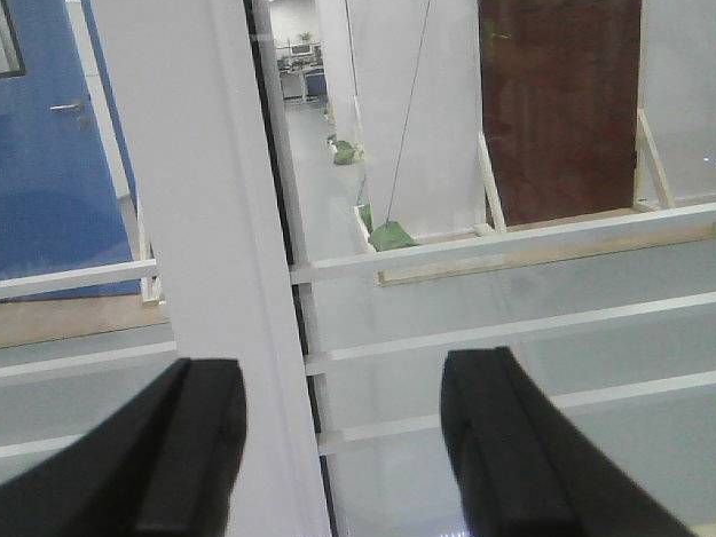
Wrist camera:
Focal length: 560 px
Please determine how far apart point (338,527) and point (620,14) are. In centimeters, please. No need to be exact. 41
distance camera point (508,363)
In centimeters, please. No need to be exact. 11
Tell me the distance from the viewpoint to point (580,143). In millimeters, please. 358
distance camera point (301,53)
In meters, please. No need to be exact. 0.32
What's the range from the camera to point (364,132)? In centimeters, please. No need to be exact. 34
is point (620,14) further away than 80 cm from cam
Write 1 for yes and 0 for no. 0
